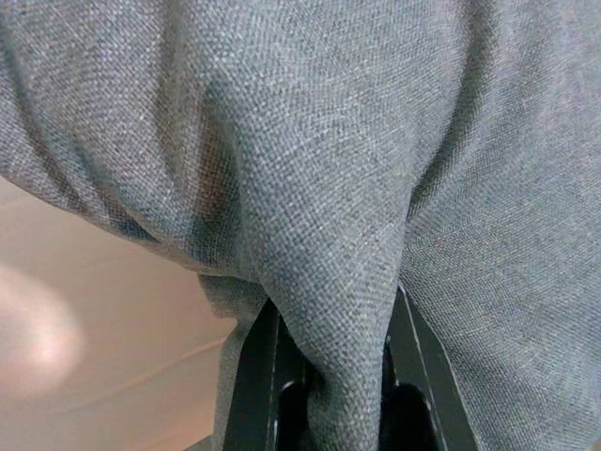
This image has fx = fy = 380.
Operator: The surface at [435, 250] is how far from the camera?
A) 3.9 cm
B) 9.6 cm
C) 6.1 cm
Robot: B)
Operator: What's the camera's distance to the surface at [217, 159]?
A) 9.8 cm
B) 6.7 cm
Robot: B)
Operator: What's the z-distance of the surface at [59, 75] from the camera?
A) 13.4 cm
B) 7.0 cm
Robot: B)
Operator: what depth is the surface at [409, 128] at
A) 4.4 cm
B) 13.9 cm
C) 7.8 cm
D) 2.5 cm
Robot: C)
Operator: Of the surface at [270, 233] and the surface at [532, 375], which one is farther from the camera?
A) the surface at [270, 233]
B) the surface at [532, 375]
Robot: B)
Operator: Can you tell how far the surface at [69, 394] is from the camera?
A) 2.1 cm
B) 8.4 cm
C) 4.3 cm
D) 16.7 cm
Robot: D)
